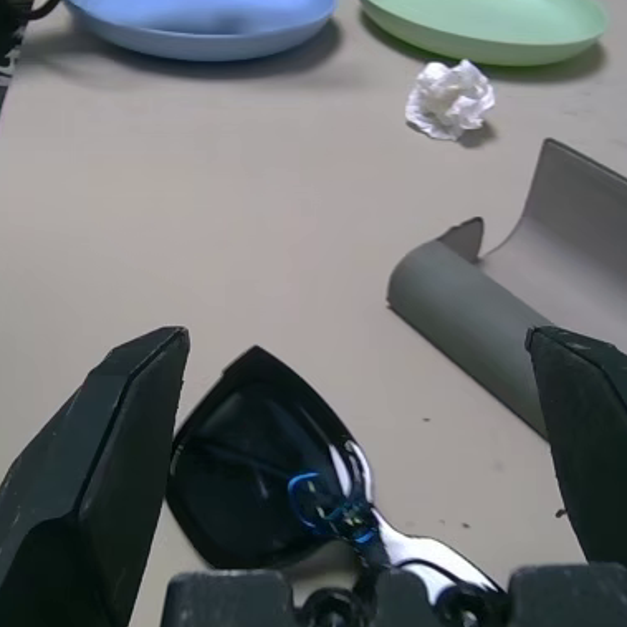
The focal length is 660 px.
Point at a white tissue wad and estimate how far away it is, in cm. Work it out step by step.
Pixel: (449, 101)
Endpoints: (429, 136), (470, 65)
Size in pixels = sqrt((470 - 429)^2 + (136 - 65)^2) = 82 px
Real size ≈ 4.3 cm
Distance from the camera = focal length * real size / size in pixels = 660 * 4.3 / 82 = 34.6 cm
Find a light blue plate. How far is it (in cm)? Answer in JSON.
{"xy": [250, 5], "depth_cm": 48.4}
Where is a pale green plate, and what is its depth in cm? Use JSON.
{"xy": [477, 10], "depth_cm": 52.1}
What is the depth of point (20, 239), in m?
0.267
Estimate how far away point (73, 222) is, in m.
0.279
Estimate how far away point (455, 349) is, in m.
0.236
